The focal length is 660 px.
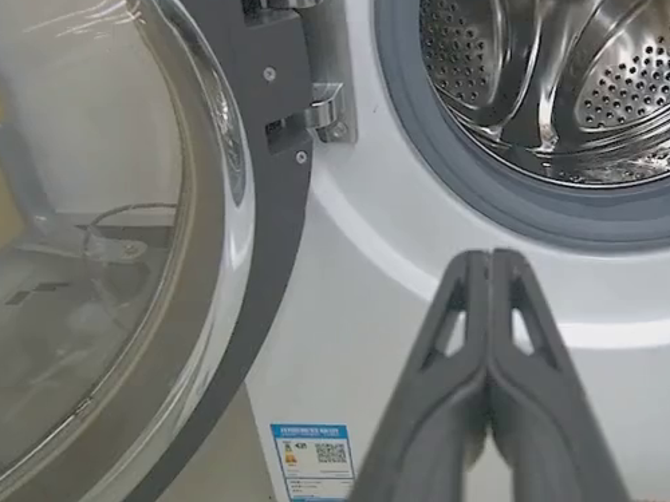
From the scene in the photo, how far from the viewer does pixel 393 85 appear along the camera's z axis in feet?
1.45

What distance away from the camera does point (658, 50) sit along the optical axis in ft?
2.33

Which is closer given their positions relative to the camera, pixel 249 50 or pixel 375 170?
pixel 249 50

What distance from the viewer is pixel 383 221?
497mm

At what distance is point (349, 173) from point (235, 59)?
5.59 inches

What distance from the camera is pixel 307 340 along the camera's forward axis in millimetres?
551

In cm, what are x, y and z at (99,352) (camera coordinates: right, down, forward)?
(-11.5, 5.1, 36.7)

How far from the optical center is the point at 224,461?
30.78 inches

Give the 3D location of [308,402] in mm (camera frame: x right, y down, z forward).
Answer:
(-21, 131, 589)

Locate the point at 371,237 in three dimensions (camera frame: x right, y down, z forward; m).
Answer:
(0.027, -0.009, 0.499)

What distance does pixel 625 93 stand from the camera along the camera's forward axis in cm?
75.2

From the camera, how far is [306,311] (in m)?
0.53

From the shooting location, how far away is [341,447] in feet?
2.01

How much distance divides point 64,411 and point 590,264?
34.8 centimetres

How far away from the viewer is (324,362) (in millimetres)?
559

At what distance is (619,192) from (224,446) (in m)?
0.54

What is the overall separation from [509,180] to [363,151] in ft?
0.36

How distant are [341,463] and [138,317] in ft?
1.04

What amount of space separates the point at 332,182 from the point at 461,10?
1.265 feet
